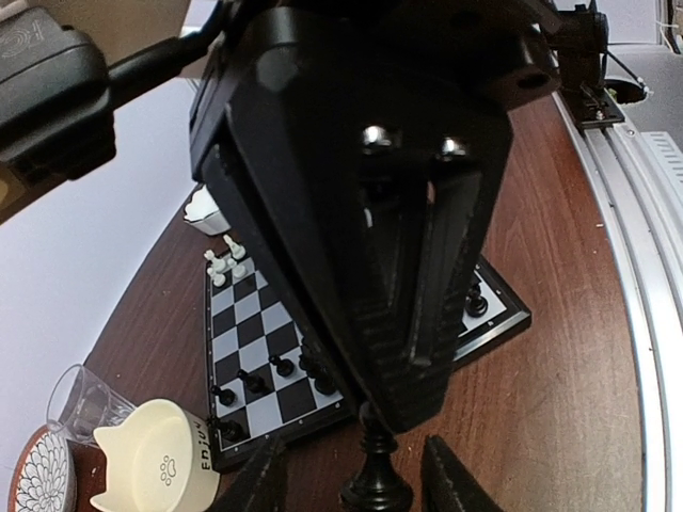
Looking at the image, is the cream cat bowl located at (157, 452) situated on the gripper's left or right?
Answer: Left.
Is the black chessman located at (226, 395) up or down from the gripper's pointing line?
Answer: Down.
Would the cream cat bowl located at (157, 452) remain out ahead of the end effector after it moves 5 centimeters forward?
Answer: Yes.
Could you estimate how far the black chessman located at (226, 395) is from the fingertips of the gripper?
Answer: 23.3 centimeters.
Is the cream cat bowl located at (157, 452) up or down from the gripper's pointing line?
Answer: Down.
